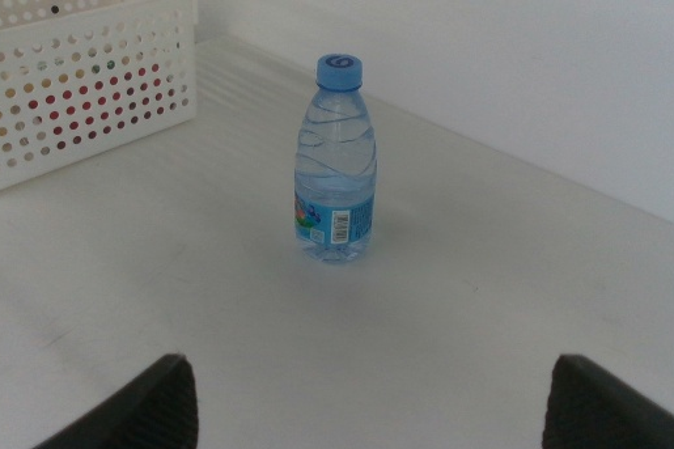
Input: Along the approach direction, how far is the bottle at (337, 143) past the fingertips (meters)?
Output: 0.315 m in the pointing direction.
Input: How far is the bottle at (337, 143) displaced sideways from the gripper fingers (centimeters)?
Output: 1.3 cm to the left.
